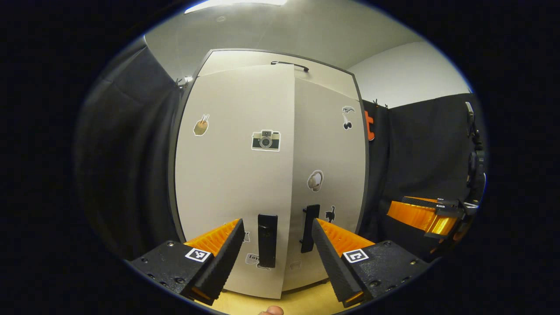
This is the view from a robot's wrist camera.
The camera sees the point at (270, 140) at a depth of 208 mm.
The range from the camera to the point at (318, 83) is 356 mm.
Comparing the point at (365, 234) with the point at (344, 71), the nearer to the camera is the point at (344, 71).
